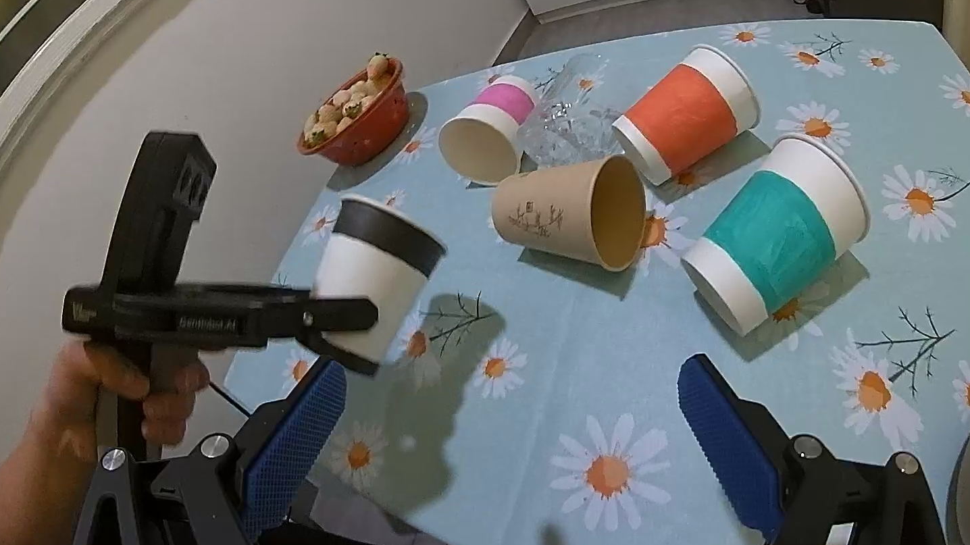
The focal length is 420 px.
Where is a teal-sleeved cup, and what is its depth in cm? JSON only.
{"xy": [801, 211], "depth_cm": 15.6}
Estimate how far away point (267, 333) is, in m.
0.163
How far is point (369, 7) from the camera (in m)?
0.909
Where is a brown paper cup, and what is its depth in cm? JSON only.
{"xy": [575, 211], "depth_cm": 22.8}
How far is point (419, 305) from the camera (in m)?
0.331
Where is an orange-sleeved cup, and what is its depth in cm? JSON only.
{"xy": [703, 104], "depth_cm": 23.4}
